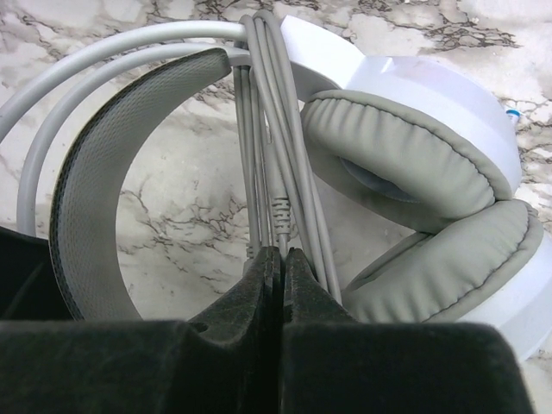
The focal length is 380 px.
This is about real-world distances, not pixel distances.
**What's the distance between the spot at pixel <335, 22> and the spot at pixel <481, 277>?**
About 0.225 metres apart.

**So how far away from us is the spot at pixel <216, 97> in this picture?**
Close to 0.279 metres.

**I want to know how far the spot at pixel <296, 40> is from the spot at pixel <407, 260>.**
It comes to 0.095 metres.

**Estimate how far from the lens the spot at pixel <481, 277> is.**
That's 0.129 metres.

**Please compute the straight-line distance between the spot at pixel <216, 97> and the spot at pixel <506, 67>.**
Around 0.216 metres.

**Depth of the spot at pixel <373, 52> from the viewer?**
Roughly 0.274 metres from the viewpoint.

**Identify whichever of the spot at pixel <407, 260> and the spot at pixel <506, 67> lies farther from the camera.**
The spot at pixel <506, 67>.

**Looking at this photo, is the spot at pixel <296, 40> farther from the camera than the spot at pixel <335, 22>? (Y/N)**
N.

